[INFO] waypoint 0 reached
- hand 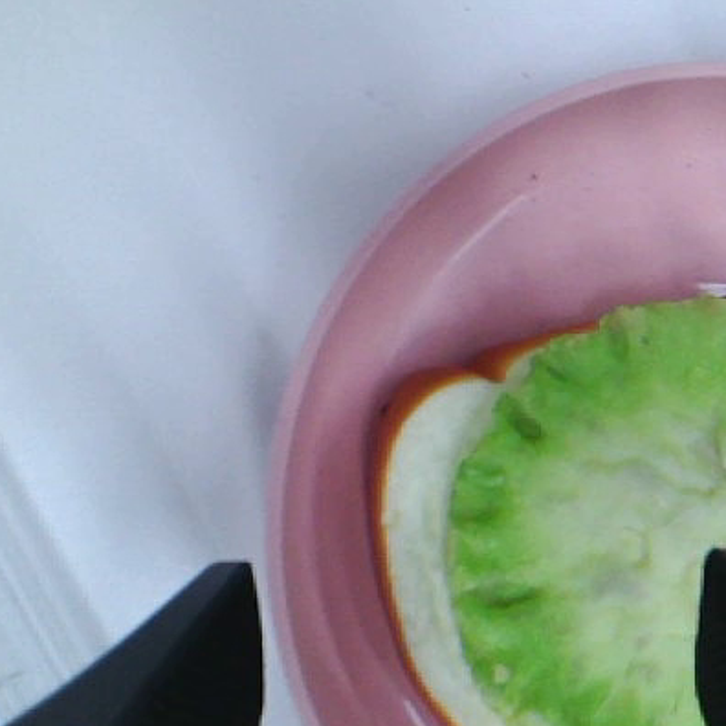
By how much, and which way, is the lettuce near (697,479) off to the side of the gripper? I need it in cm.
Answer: right 5.1 cm
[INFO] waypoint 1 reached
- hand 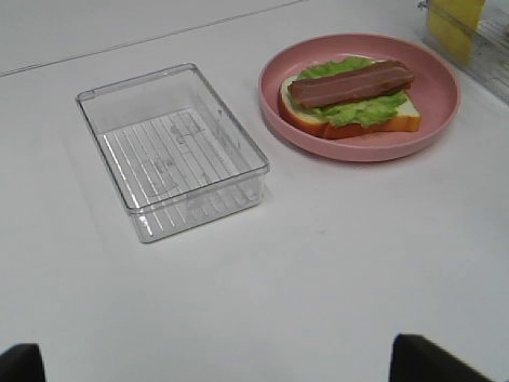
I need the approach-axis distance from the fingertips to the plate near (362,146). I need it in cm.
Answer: 40.5 cm
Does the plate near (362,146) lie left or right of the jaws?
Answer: right
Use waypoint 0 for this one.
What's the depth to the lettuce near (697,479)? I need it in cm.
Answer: 20.3 cm
